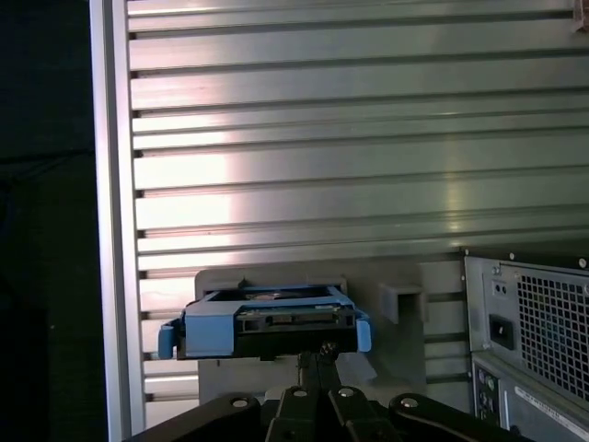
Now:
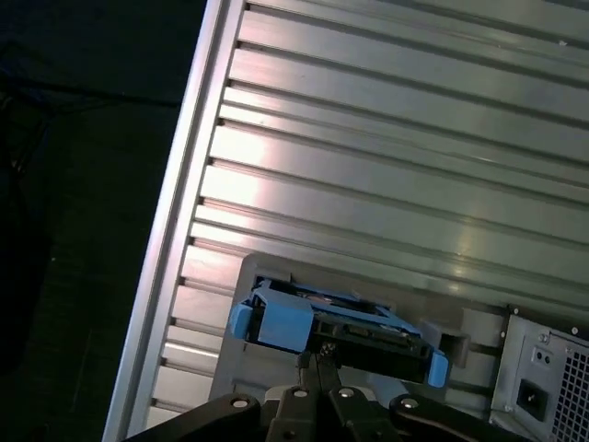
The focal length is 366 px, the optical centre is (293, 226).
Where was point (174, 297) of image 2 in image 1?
[141, 333]
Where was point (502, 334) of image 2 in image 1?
[462, 277]
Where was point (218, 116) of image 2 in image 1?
[133, 149]
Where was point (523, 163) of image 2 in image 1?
[436, 109]
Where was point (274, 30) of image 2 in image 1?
[166, 51]
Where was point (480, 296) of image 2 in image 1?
[432, 247]
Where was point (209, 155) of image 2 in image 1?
[135, 188]
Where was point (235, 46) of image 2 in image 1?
[130, 77]
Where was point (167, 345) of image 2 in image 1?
[147, 381]
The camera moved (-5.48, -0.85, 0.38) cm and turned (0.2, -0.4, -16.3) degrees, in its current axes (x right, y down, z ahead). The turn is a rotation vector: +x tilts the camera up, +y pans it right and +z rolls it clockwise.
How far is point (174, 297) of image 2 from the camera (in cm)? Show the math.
In image 1: (141, 333)
Lens distortion: small
With the camera's turn undone = (141, 333) rotated by (-0.2, 0.4, 16.3) degrees = (120, 288)
Parallax in x = 120 - 174 = -54 px
Pixels from centre = 120 - 293 = -173 px
Depth = (focal length * move right - pixels from centre * move ahead) / parallax = (366 * (-5.48) - (-173) * 0.38) / (-54) = (-2005.68 - (-65.74)) / (-54) = -1939.94 / (-54) = 35.9 cm
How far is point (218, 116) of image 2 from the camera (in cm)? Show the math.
In image 1: (133, 149)
Lens distortion: small
With the camera's turn undone = (133, 149) rotated by (-0.2, 0.4, 16.3) degrees = (164, 109)
Parallax in x = 164 - 218 = -54 px
Pixels from centre = 164 - 293 = -129 px
Depth = (focal length * move right - pixels from centre * move ahead) / parallax = (366 * (-5.48) - (-129) * 0.38) / (-54) = (-2005.68 - (-49.02)) / (-54) = -1956.66 / (-54) = 36.2 cm
